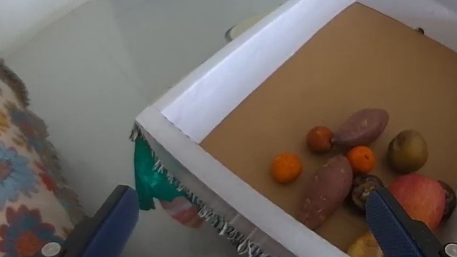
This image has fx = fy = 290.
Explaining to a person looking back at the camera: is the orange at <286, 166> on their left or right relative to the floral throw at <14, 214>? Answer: left
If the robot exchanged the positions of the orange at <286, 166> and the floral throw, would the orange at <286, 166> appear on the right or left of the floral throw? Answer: left
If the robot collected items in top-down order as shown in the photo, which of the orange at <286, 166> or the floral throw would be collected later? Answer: the floral throw
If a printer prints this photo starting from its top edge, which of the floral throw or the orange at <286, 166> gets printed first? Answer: the orange
